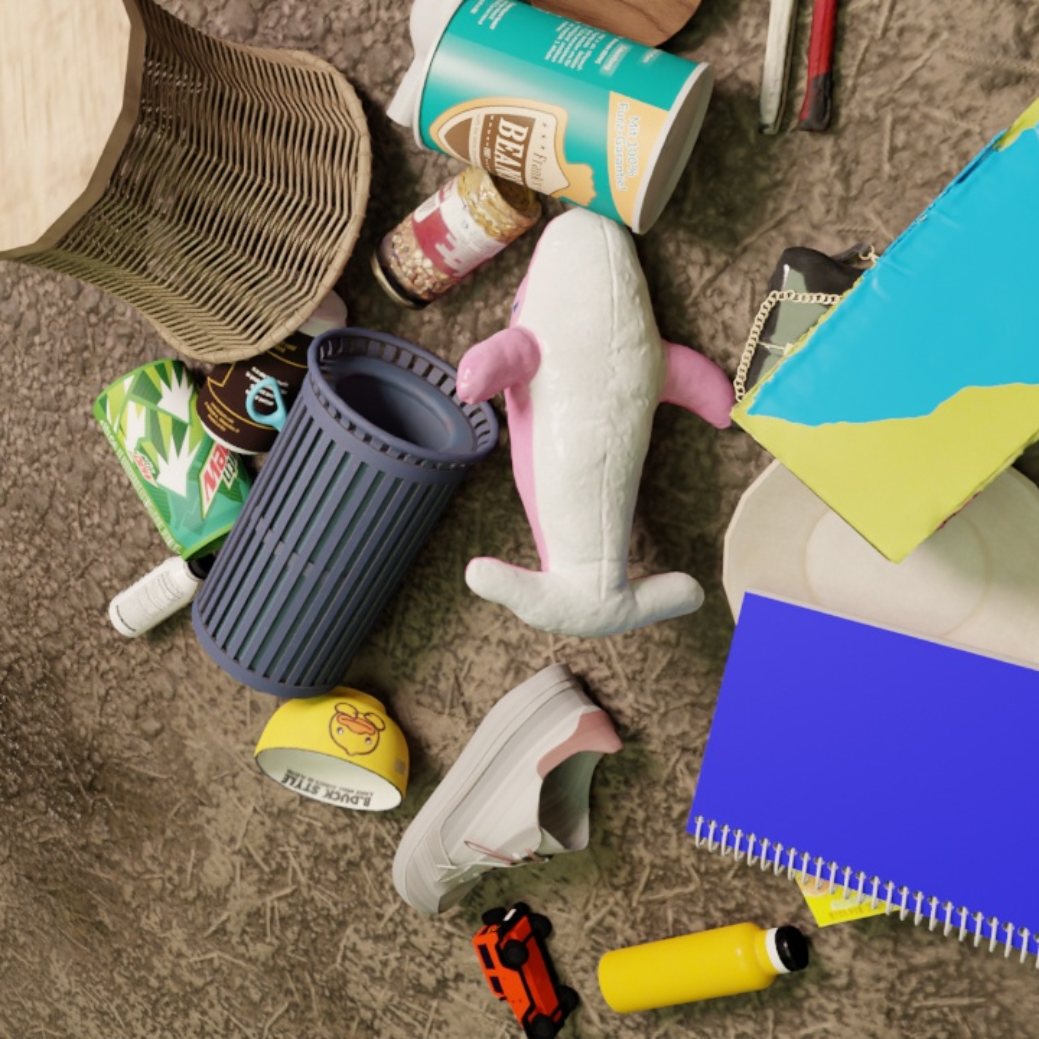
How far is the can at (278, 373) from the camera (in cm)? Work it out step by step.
Edges: (332, 291), (235, 452)
True span ≈ 13.9 cm
Span in the image = √((332 − 235)² + (452 − 291)²) = 188 px
Focal length ≈ 1320 px
Distance from the camera = focal length × true span ÷ span in the image = 1320 × 13.9 ÷ 188 = 97.6 cm
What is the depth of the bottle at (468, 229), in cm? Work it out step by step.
Edges: (389, 297), (530, 189)
True span ≈ 11.6 cm
Span in the image = √((530 − 389)² + (297 − 189)²) = 178 px
Distance from the camera = focal length × true span ÷ span in the image = 1320 × 11.6 ÷ 178 = 86.0 cm
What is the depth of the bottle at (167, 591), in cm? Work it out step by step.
Edges: (112, 626), (213, 556)
True span ≈ 10.3 cm
Span in the image = √((213 − 112)² + (626 − 556)²) = 123 px
Distance from the camera = focal length × true span ÷ span in the image = 1320 × 10.3 ÷ 123 = 110.5 cm
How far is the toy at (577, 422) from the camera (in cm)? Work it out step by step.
Edges: (615, 221), (547, 633)
True span ≈ 26.0 cm
Span in the image = √((615 − 547)² + (633 − 221)²) = 418 px
Distance from the camera = focal length × true span ÷ span in the image = 1320 × 26.0 ÷ 418 = 82.1 cm
